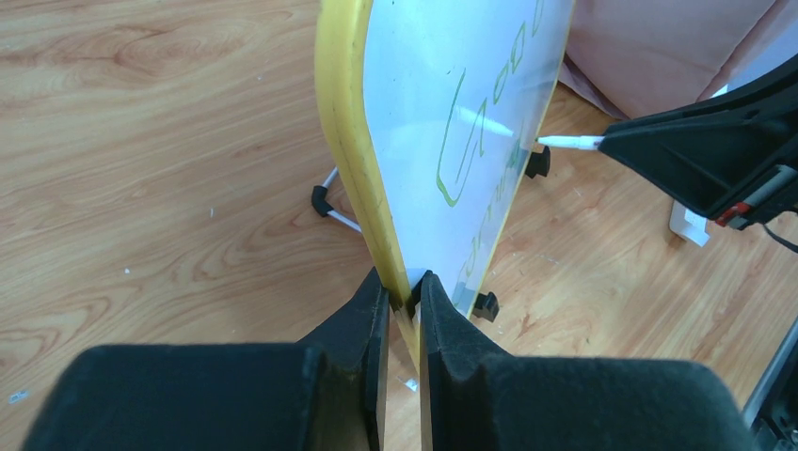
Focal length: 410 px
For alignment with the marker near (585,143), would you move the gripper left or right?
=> Right
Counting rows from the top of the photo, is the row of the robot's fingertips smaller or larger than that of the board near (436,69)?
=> Larger
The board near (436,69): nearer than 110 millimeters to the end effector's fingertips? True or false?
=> True
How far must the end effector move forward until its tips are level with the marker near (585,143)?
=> 150 millimeters
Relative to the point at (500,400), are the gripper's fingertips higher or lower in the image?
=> Higher
